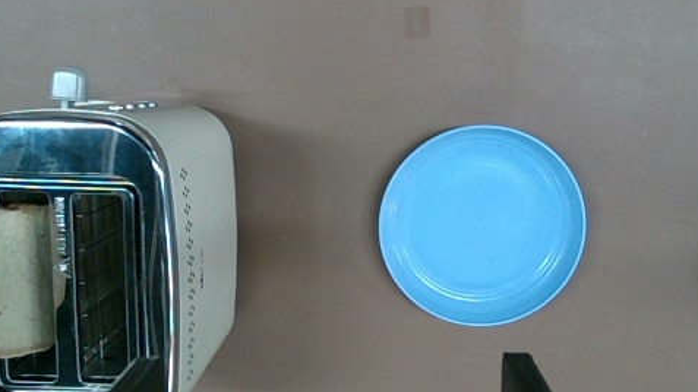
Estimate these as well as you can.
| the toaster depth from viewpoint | 381mm |
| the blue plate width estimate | 200mm |
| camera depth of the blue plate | 561mm |
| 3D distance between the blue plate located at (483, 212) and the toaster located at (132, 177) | 328mm |
